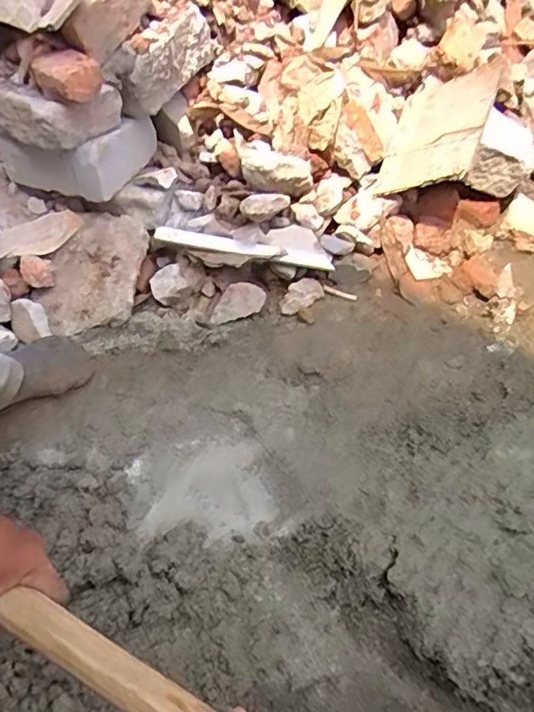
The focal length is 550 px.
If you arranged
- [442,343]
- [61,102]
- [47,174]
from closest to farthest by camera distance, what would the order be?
[61,102]
[47,174]
[442,343]

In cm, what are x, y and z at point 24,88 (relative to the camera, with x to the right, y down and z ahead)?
(-36.5, -40.2, 82.3)

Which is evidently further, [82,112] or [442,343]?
[442,343]

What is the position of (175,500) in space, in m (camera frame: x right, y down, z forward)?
(-0.149, 0.234, 0.886)

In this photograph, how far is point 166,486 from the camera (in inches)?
35.25

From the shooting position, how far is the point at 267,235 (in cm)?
100.1

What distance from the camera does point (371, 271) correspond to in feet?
3.49

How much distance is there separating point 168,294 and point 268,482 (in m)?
0.38

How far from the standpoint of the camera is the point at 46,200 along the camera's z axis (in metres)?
0.99

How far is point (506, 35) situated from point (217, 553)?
4.165 feet

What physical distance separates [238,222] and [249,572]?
1.991 feet

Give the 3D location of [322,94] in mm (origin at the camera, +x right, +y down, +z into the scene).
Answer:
(100, -472, 988)

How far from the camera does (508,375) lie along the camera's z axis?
0.97 meters

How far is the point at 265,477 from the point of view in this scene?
0.92 metres

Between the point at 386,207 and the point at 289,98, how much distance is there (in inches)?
10.64

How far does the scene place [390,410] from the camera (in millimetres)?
943

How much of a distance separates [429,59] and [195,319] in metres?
0.71

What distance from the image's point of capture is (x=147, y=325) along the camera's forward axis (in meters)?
0.96

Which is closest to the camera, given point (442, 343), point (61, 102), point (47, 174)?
point (61, 102)

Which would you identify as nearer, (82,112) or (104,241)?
(82,112)

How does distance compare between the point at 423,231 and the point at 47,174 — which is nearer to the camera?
the point at 47,174

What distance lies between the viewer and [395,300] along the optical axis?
1.06 metres

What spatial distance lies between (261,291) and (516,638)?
25.26 inches
